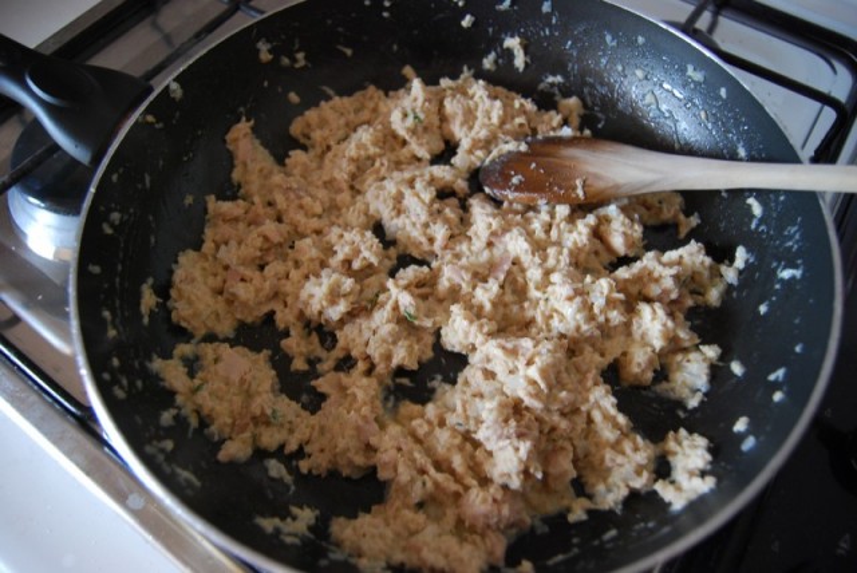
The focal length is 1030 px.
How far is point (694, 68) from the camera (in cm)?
48.3
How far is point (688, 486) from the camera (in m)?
0.397
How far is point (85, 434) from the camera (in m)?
0.392
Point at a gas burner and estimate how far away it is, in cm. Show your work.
Position in the image: (47, 197)
Endpoints: (38, 122), (55, 260)
Size in the image = √((55 − 38)² + (260 − 122)²) = 139 px
Real size ≈ 6.0 cm
Distance from the camera = focal length × real size ÷ size in the image = 1030 × 6.0 ÷ 139 = 44.5 cm
